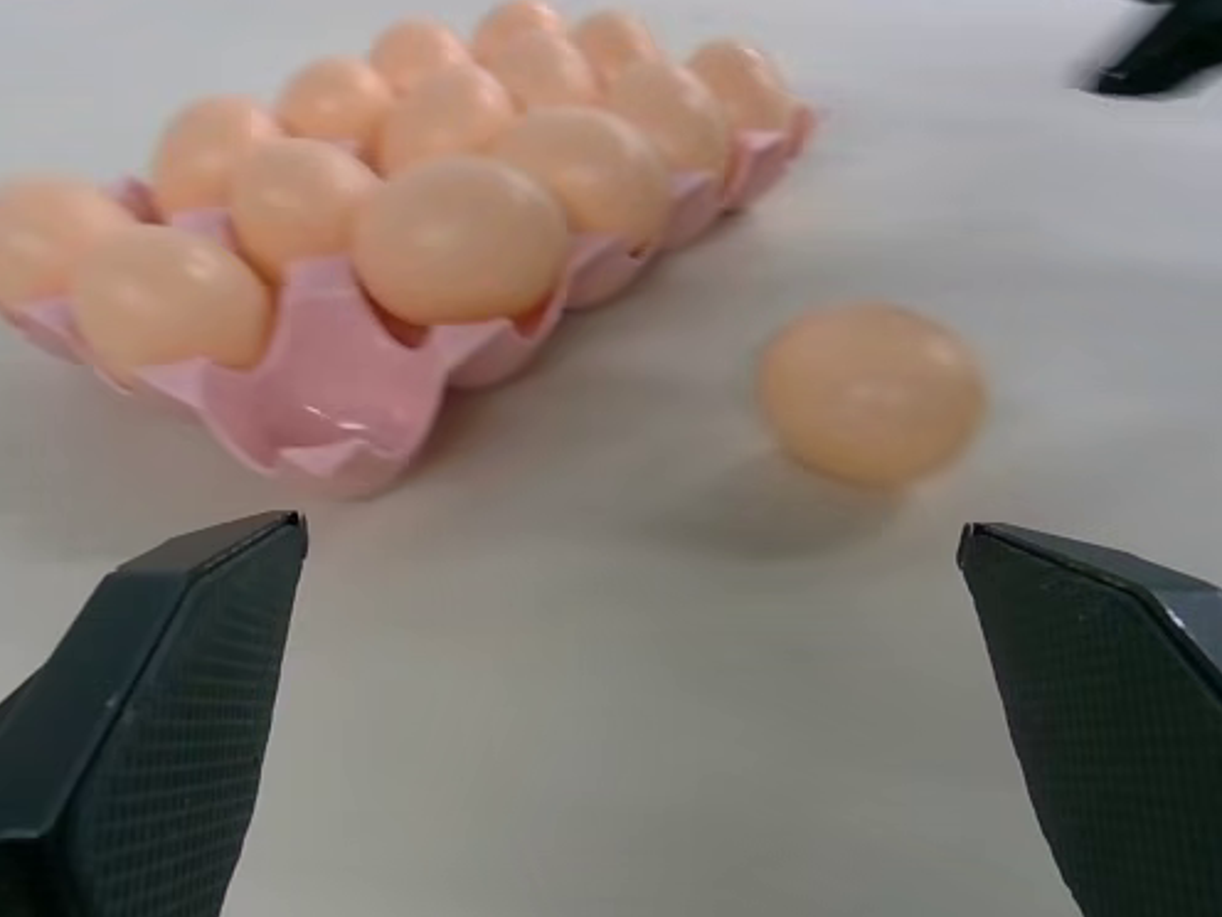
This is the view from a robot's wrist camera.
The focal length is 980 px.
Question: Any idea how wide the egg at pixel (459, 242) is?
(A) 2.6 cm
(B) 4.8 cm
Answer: B

